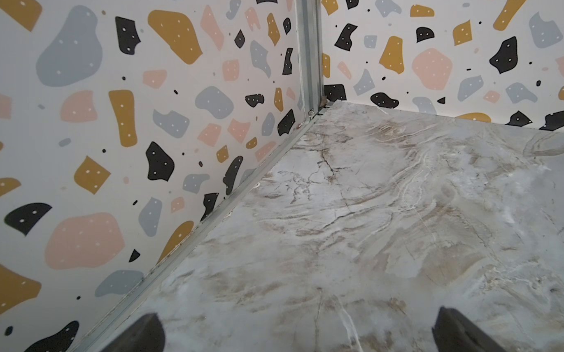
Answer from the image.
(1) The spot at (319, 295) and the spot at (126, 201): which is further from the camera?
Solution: The spot at (126, 201)
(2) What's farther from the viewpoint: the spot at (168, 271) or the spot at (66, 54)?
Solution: The spot at (168, 271)
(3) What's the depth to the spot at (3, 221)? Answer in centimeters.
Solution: 22.1 cm
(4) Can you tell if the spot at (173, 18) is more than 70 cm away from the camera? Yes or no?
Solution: No
